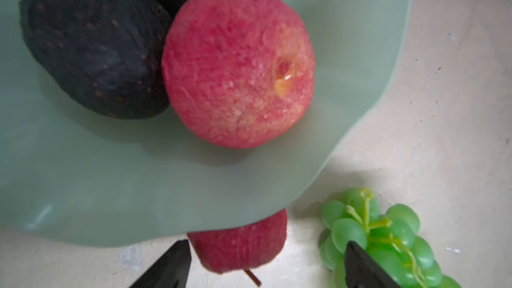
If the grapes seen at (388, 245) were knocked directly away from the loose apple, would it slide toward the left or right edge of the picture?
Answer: right
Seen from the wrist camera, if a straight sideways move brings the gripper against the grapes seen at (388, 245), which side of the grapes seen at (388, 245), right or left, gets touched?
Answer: left
